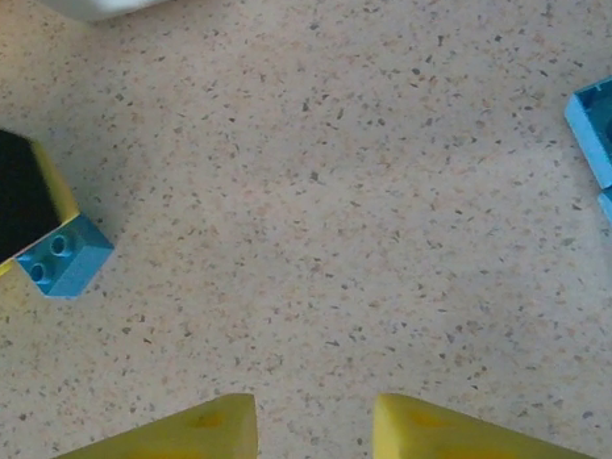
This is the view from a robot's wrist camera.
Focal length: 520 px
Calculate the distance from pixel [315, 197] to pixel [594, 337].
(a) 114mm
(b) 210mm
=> a
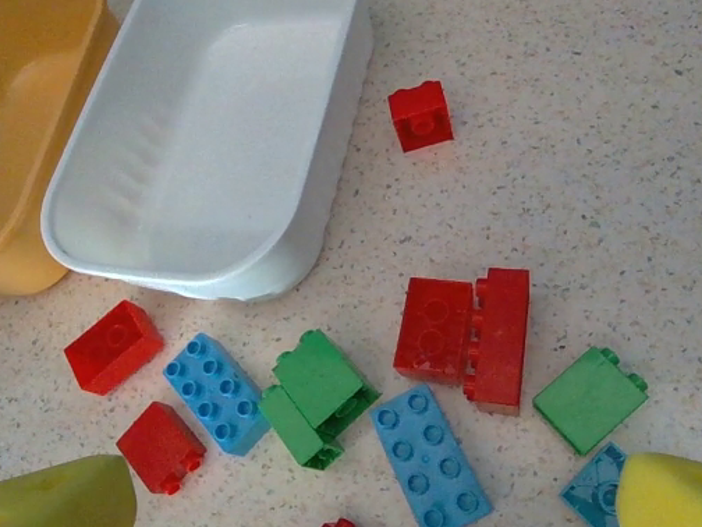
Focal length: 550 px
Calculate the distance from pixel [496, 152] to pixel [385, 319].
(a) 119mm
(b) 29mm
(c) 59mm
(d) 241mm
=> a
